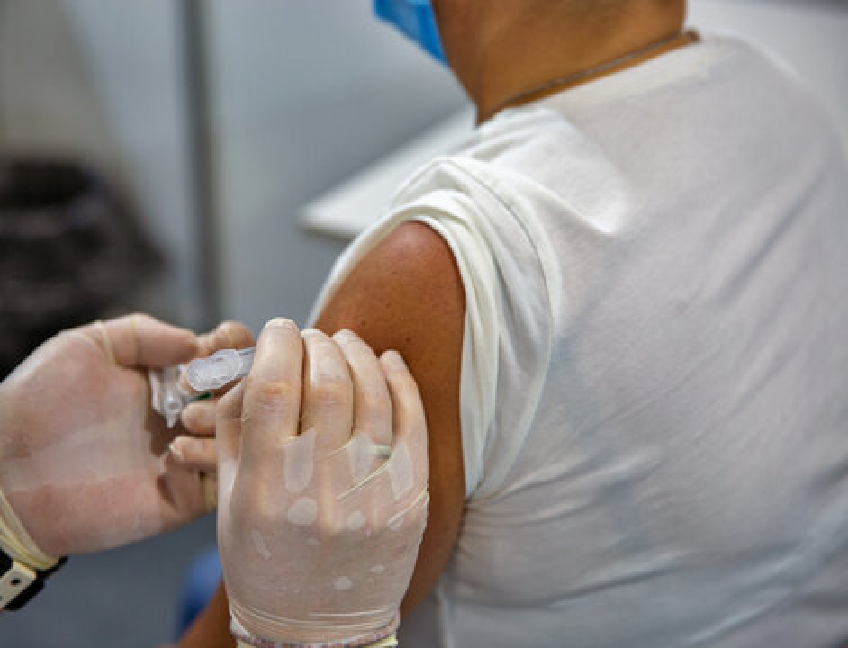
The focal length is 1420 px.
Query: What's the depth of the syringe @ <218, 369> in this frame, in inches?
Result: 27.1
